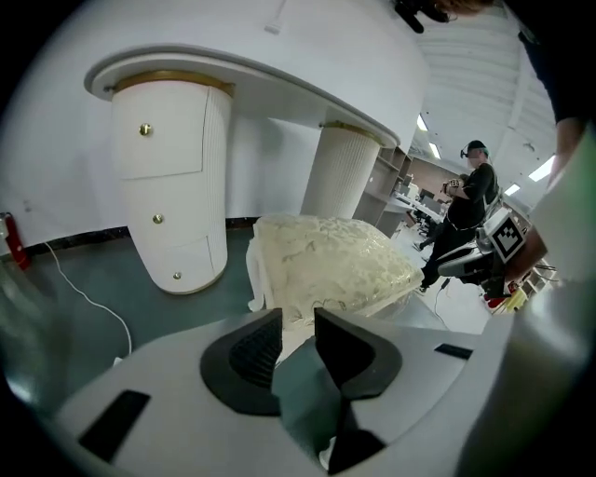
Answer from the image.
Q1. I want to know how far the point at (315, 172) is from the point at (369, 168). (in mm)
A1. 236 millimetres

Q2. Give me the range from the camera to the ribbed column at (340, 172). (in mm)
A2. 522 millimetres

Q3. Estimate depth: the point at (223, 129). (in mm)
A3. 317 millimetres

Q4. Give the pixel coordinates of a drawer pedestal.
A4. (172, 178)

